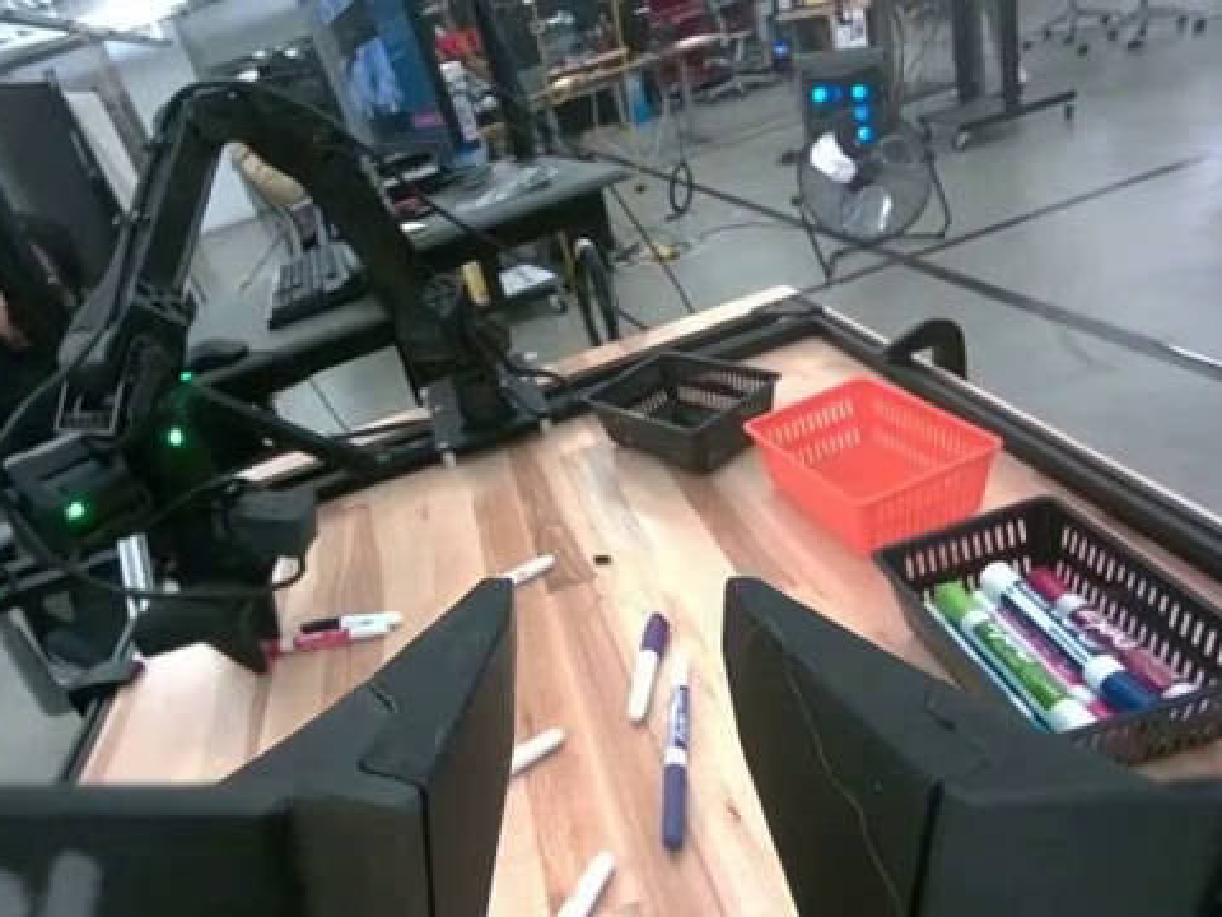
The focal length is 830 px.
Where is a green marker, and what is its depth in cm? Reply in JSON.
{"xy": [1060, 711], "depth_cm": 38.1}
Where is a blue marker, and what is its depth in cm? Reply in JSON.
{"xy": [675, 762], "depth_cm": 44.2}
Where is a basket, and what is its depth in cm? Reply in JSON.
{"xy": [879, 462], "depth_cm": 64.0}
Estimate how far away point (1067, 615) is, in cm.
43.5
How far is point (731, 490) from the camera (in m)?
0.671
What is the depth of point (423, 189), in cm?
161.5
